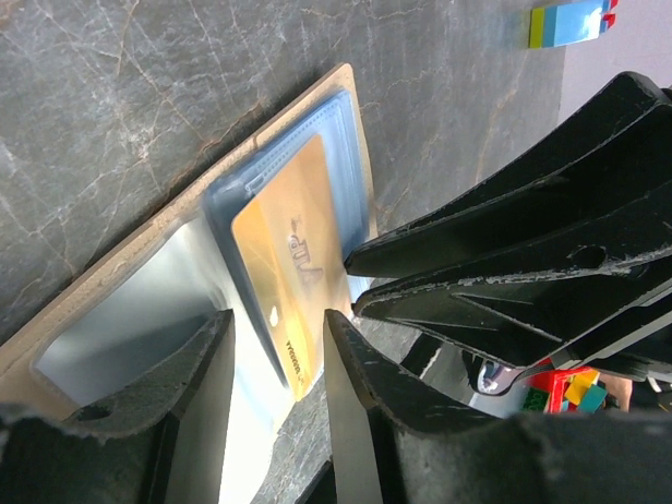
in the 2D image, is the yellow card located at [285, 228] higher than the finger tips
yes

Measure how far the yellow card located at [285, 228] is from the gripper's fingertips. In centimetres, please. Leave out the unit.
3.1

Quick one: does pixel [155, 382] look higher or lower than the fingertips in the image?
lower

